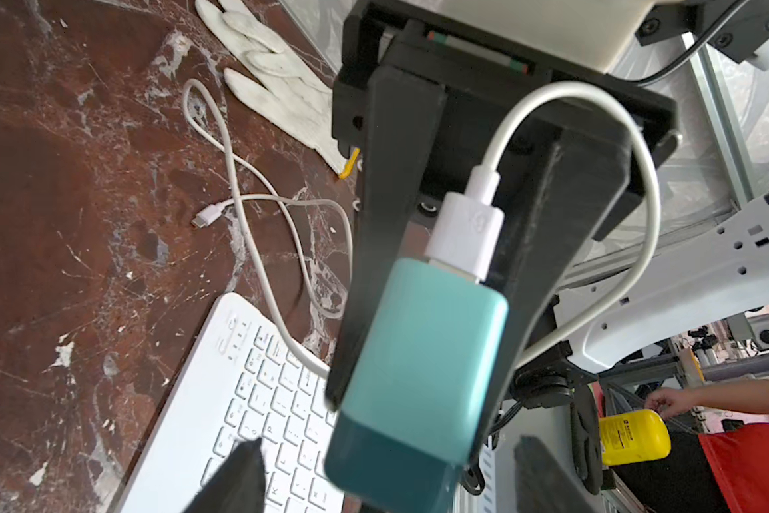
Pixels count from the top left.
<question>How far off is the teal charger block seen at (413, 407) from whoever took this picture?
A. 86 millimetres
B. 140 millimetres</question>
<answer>A.</answer>
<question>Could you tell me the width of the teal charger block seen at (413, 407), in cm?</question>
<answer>2.6 centimetres</answer>
